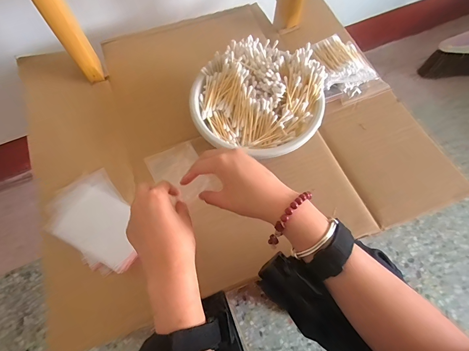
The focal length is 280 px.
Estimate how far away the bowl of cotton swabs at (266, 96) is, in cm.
43.9
